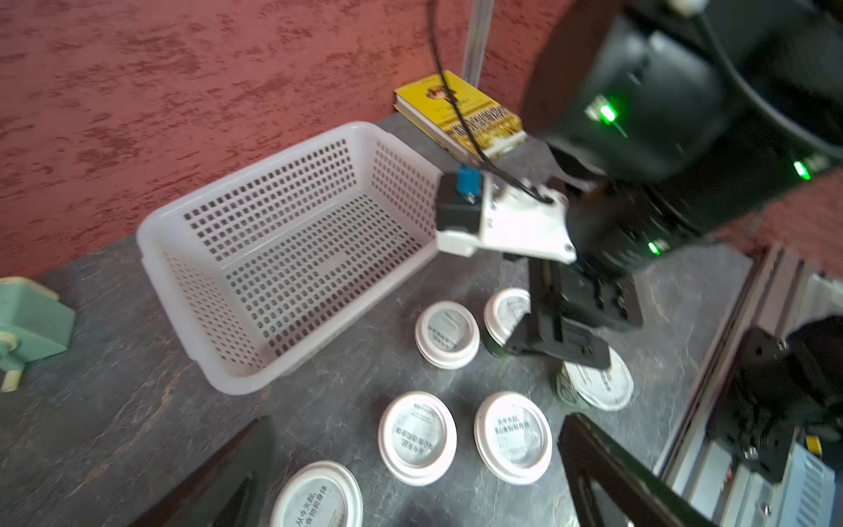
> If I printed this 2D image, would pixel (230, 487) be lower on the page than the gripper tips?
yes
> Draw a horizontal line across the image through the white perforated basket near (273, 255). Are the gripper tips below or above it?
below
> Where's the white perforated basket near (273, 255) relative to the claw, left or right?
left
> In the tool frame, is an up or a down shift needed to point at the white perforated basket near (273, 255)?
down
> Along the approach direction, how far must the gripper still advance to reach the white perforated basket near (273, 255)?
34.6 cm
